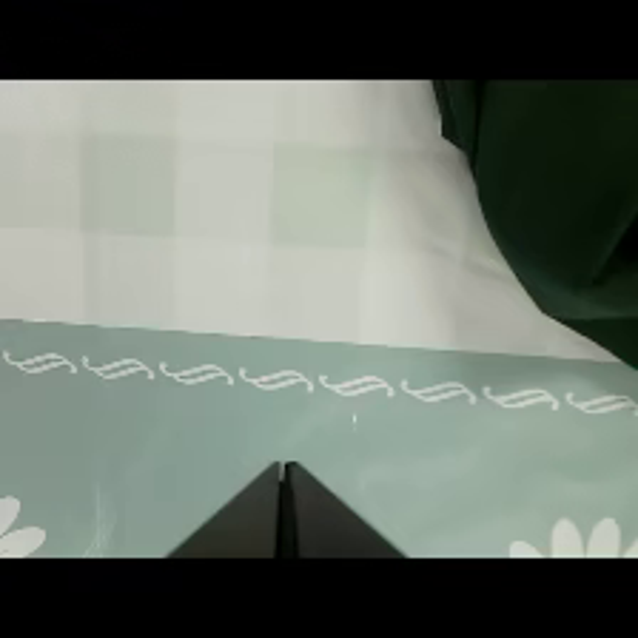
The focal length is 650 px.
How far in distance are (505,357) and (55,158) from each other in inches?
8.47

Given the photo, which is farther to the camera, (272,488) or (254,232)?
(254,232)

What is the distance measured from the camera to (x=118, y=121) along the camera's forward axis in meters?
0.273

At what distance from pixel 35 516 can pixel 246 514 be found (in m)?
0.217

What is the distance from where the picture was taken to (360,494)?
316mm

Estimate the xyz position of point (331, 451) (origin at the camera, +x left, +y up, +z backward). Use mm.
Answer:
(-26, -46, -312)

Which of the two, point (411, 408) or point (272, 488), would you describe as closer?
point (272, 488)

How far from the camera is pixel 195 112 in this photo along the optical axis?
10.63 inches

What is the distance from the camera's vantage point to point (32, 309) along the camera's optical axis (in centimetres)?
30.0

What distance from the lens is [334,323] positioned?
0.294 meters

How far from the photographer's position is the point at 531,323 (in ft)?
0.945

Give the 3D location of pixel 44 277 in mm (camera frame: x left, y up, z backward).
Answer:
(105, 35, -295)

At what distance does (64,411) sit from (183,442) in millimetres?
59

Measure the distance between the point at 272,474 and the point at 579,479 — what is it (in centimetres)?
19.1

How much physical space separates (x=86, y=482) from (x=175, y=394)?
0.066 m

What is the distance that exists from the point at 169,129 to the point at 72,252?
6.9 centimetres

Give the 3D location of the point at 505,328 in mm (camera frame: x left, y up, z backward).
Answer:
(-101, 11, -290)

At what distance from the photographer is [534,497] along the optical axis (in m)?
0.311

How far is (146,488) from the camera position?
0.323 meters

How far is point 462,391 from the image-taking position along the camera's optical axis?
0.299 meters

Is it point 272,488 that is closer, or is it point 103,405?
point 272,488
